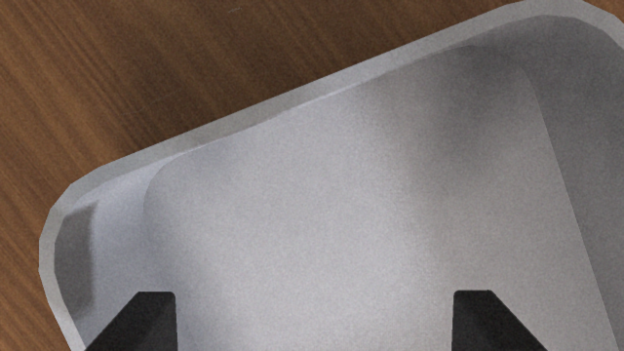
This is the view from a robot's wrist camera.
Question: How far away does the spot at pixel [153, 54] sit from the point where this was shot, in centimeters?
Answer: Approximately 16.9cm.

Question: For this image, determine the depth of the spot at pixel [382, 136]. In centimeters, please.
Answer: 16.8cm or so.

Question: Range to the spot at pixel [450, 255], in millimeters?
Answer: It's roughly 173mm from the lens.

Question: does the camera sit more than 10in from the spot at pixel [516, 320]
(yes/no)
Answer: no

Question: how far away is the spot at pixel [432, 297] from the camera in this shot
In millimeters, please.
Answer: 175mm or so.

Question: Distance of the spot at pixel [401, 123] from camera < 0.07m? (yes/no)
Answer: no

